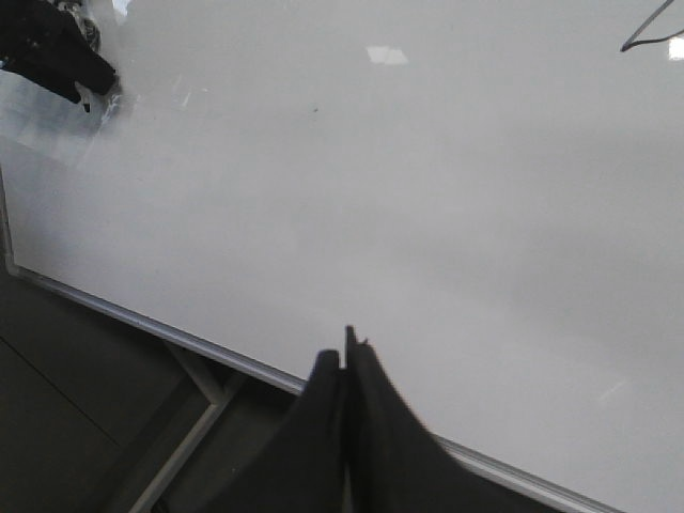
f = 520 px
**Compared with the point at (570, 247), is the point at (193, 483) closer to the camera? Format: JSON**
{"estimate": false}

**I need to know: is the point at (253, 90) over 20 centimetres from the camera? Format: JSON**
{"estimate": true}

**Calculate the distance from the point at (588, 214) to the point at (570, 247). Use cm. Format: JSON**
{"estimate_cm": 2.2}

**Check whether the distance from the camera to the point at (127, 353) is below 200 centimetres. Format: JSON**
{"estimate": true}

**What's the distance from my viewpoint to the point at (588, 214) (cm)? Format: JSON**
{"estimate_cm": 30.8}

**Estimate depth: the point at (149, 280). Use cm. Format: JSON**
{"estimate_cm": 56.4}

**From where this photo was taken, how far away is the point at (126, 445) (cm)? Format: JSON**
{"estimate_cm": 116.8}

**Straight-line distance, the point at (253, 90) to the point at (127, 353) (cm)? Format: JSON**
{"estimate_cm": 83.1}

